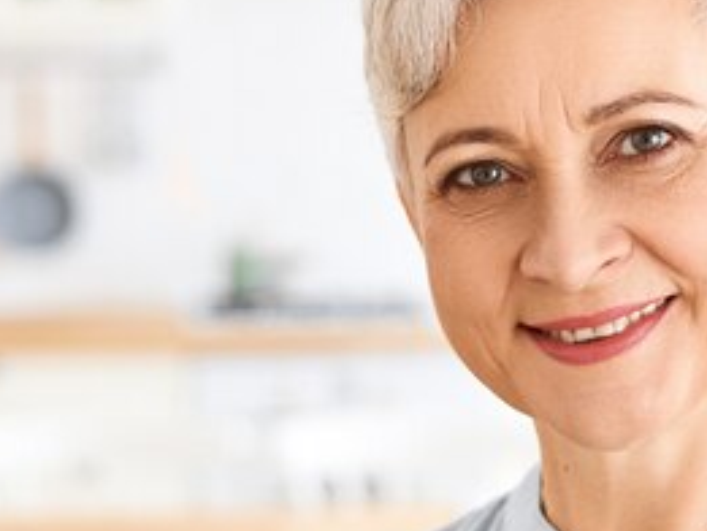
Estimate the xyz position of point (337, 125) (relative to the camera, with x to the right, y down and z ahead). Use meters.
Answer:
(-0.04, -0.31, 5.53)

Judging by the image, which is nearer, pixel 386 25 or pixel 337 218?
pixel 386 25

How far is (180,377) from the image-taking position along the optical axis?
498cm

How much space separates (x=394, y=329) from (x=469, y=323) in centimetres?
355

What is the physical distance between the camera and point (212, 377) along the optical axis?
4.98m

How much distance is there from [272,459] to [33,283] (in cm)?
147

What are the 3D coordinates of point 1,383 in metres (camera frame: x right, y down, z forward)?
(-0.70, 0.23, 4.97)

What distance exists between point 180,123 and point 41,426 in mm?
1617

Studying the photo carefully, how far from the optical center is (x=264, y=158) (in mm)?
5544

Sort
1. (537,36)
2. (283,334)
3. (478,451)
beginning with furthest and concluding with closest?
1. (283,334)
2. (478,451)
3. (537,36)

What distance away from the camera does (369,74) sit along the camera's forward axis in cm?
146

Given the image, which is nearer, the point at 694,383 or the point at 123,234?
the point at 694,383

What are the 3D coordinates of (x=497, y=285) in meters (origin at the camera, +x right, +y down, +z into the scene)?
(0.08, 0.01, 1.41)

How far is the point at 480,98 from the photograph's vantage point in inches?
54.2

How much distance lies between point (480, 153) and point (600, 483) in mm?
230

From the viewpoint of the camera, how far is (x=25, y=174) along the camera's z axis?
18.0 feet

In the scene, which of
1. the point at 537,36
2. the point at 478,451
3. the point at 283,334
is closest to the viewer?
the point at 537,36

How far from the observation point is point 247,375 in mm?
4986

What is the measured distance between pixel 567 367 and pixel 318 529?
6.85 feet

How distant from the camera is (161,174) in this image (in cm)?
554

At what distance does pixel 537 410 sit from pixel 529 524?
13 cm

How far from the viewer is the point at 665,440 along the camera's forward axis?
1.45 metres

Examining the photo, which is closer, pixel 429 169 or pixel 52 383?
pixel 429 169
